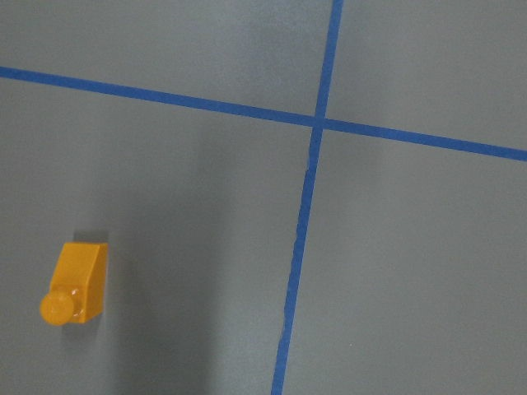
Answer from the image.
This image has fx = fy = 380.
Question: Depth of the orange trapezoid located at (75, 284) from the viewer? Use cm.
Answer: Approx. 30.9 centimetres.

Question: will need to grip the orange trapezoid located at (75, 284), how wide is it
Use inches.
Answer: Approx. 1.8 inches.

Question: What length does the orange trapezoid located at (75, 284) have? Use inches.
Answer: Approx. 2.6 inches.

